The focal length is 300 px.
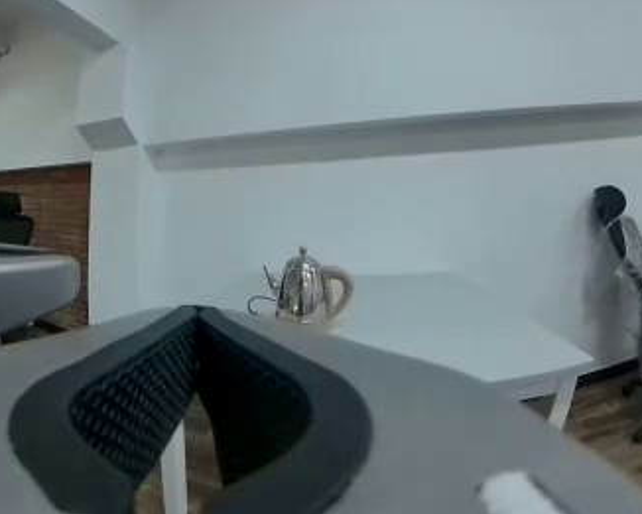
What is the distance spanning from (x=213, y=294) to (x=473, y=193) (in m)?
1.444

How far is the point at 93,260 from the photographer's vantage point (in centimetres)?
147.9

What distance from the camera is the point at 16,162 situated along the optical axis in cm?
150.4

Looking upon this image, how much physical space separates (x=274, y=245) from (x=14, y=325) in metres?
1.515

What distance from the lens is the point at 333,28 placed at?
4.073 ft

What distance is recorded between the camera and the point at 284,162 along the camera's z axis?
1508 mm

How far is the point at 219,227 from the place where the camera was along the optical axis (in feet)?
5.218

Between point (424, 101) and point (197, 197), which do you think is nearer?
point (424, 101)

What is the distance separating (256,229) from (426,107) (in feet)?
3.356

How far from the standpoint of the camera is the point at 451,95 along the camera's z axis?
4.180 feet

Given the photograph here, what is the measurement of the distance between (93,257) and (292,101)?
1.478 meters

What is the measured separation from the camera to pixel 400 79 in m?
1.274

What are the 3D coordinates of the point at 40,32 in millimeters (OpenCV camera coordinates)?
(-2379, -1886, 1312)

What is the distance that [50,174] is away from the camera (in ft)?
5.340

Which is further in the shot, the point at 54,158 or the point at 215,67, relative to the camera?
the point at 54,158

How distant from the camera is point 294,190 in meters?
1.532

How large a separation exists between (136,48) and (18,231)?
1493 millimetres

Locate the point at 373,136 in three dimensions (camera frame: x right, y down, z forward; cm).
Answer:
(28.4, -57.6, 146.1)

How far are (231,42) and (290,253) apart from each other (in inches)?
46.80

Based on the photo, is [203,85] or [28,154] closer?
[203,85]

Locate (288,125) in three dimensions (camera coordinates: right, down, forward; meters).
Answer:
(-0.129, -0.614, 1.327)
